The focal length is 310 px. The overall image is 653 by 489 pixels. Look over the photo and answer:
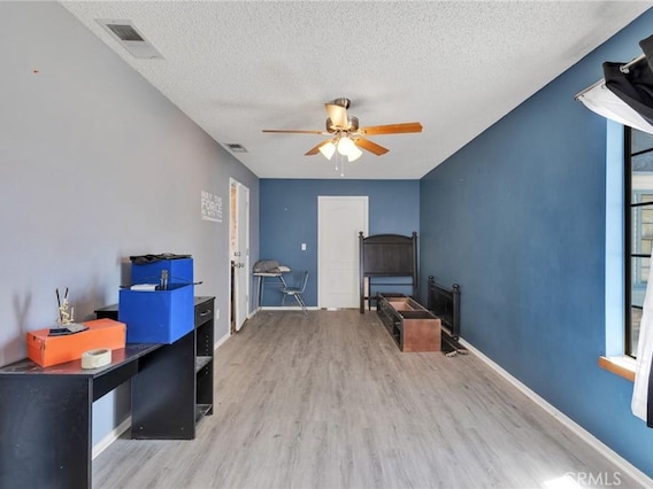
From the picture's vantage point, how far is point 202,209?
3176 mm

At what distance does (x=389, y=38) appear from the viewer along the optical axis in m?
1.70

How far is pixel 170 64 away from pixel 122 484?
2.44 m

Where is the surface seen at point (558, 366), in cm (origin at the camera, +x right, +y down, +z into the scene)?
(162, 86, 206)

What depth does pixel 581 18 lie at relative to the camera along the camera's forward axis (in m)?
1.51

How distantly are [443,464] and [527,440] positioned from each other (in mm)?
615

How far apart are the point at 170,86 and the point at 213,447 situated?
2487 millimetres

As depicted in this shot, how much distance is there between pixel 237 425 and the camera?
208cm

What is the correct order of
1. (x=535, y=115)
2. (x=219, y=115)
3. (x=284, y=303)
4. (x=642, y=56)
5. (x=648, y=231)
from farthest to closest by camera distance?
(x=284, y=303) → (x=219, y=115) → (x=535, y=115) → (x=648, y=231) → (x=642, y=56)

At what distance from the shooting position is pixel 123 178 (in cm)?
203

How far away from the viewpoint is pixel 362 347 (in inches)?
140

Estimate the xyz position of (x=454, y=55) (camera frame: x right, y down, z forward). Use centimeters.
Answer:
(79, -115, 183)

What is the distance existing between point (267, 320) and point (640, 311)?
4.22m

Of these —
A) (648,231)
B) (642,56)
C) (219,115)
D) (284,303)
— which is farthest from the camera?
(284,303)

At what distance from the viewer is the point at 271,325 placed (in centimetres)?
455

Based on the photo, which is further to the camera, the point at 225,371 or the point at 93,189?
the point at 225,371

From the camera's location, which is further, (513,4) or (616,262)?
(616,262)

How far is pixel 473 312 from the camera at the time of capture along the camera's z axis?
3388mm

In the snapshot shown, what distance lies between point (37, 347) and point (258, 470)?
121 centimetres

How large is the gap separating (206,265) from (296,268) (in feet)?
8.06

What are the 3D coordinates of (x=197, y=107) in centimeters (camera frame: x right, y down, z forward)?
(-110, -117, 266)

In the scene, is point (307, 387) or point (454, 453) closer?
point (454, 453)

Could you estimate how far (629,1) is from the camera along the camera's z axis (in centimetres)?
141
